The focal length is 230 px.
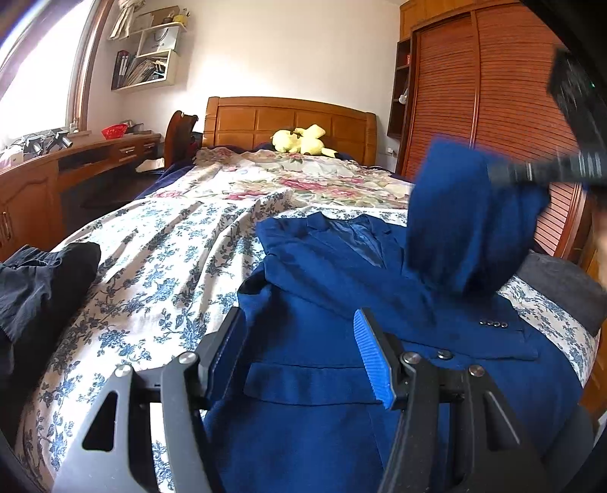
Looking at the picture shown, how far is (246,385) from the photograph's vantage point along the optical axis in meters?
0.171

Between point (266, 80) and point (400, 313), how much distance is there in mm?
2032

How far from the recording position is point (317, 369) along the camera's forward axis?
0.204 m

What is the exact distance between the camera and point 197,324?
25.4cm

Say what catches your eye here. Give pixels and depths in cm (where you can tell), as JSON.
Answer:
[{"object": "wooden desk", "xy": [76, 167]}, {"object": "black garment", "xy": [41, 288]}, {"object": "yellow plush toy", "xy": [301, 140], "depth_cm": 161.5}, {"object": "wardrobe", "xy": [474, 94]}, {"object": "blue blazer", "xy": [323, 334], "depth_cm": 25.4}, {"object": "floral bedsheet", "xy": [159, 265], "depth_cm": 34.8}]

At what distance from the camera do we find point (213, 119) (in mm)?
1566

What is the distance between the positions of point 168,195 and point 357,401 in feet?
2.733

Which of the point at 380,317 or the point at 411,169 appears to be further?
the point at 411,169

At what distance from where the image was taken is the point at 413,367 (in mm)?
70

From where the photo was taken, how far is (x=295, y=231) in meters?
0.511

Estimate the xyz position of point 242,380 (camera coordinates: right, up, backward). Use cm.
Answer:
(-5.0, -11.0, -17.4)

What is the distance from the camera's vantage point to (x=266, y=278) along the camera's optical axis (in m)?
0.325

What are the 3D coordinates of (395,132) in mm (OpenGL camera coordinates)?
(872, 1120, -1846)

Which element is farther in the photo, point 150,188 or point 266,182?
point 266,182

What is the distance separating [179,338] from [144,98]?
2242 millimetres

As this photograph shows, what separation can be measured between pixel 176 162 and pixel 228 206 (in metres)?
0.773

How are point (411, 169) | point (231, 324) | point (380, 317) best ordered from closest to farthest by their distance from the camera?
point (231, 324), point (380, 317), point (411, 169)

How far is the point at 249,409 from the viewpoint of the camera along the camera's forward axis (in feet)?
0.502
